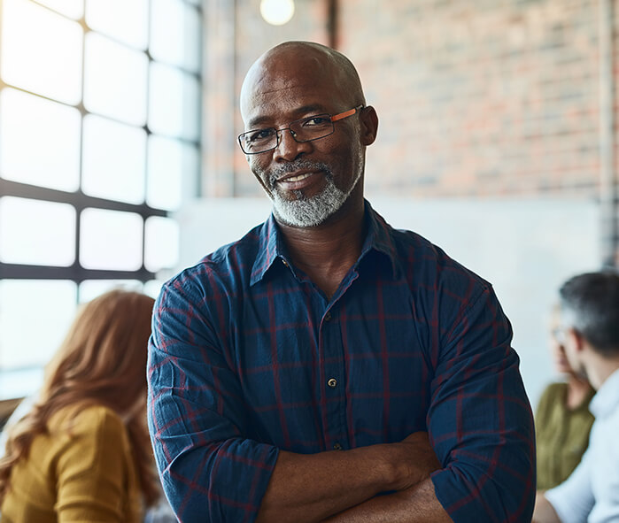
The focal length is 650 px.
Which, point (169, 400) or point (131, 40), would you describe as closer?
point (169, 400)

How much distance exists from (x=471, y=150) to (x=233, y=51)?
78.5 inches

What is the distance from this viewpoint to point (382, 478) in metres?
1.10

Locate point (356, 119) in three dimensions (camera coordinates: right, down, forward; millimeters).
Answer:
(90, -271, 1249)

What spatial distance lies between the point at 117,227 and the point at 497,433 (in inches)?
143

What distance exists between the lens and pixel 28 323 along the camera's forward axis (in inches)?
148

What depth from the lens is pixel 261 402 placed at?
1.18m

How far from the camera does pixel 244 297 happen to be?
1.24m

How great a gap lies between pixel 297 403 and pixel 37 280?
302 cm

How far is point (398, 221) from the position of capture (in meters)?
3.65

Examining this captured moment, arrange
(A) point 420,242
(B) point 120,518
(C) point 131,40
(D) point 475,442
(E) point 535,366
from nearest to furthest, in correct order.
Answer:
(D) point 475,442 → (A) point 420,242 → (B) point 120,518 → (E) point 535,366 → (C) point 131,40

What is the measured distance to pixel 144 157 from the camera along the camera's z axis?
4.57 metres

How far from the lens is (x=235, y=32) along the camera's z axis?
5008 mm

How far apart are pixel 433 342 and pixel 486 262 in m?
2.42

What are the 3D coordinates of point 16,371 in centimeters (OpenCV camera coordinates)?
(-165, 62, 367)

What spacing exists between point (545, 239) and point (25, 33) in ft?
10.1

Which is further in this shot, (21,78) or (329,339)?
(21,78)

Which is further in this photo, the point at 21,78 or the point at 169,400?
the point at 21,78

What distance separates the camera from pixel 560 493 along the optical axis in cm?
193

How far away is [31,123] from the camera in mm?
3703

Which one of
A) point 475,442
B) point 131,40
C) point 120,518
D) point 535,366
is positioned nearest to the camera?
point 475,442

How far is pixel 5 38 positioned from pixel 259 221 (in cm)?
169

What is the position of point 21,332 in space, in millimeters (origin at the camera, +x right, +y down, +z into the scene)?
(-1628, 401, 3693)
